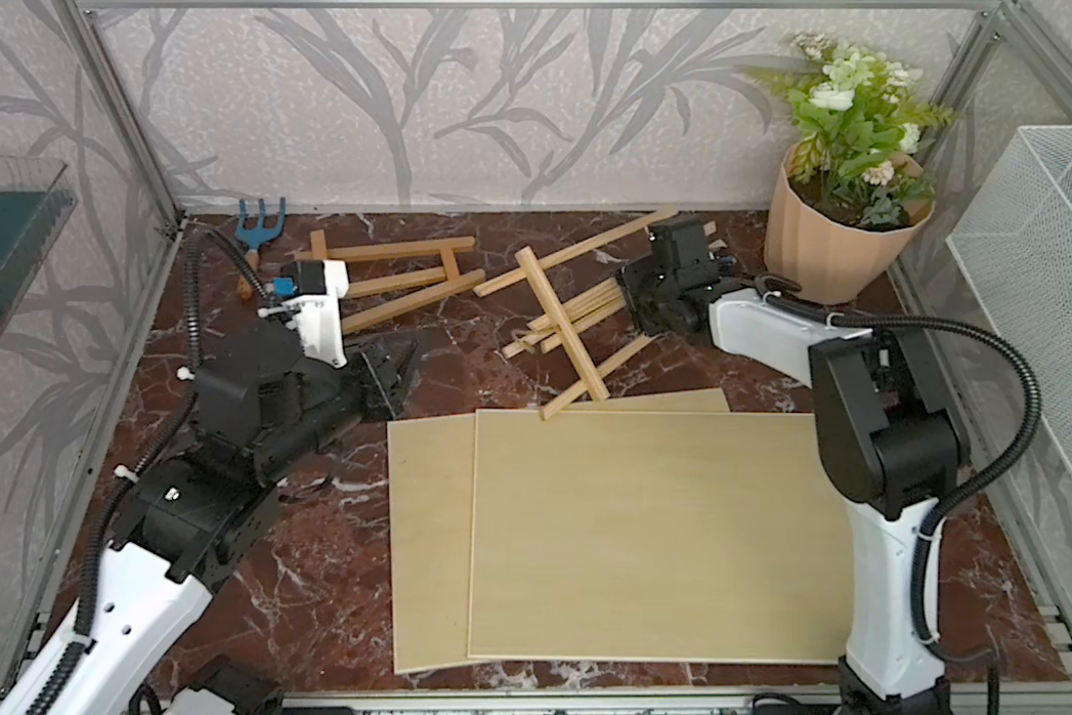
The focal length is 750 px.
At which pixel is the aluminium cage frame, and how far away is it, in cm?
(1006, 15), 96.3 cm
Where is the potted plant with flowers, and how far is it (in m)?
(851, 194), 1.054 m
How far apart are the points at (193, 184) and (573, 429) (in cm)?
73.3
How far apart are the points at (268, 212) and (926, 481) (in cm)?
99.5
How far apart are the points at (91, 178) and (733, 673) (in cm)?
101.8
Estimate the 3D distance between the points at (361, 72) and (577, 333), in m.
0.480
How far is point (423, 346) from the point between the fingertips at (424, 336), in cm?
1.6
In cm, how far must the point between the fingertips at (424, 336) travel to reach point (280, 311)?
14.6
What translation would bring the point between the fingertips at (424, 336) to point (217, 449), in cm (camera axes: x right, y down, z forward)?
-12.9, 6.6, -17.0
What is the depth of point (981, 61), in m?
1.021
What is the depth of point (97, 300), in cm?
107.5
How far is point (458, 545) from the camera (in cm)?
87.7
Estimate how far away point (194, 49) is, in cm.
104.2
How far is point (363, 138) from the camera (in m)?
1.160
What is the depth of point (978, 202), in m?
0.879
